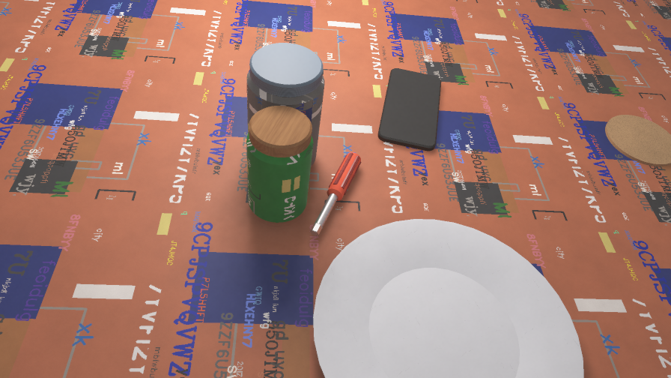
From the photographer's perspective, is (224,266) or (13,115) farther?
(13,115)

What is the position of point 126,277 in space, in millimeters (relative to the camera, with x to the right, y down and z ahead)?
(-191, 80, 466)

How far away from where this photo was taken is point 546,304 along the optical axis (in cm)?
48.0

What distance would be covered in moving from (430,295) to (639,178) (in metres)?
0.344

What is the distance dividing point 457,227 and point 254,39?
0.409 m

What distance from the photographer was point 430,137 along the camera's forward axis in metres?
0.625

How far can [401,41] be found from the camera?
30.42 inches

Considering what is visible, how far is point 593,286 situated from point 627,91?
381 millimetres

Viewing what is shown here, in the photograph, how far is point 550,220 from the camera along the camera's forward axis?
0.570 m

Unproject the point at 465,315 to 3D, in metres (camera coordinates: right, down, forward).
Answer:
(0.121, 0.118, 0.474)

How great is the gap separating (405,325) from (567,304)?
169mm

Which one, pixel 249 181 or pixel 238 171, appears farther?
pixel 238 171

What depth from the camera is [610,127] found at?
68.6 centimetres

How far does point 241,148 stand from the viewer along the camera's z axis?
58.8cm

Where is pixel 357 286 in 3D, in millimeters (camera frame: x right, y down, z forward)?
(21, 91, 474)

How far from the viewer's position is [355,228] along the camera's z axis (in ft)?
1.743

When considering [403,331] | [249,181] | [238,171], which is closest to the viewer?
[403,331]

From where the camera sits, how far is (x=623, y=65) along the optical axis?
0.799 meters

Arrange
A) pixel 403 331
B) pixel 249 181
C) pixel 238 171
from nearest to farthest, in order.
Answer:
pixel 403 331 < pixel 249 181 < pixel 238 171

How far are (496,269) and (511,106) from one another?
11.20 inches

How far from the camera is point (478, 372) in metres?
0.440

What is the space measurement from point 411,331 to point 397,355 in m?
0.027
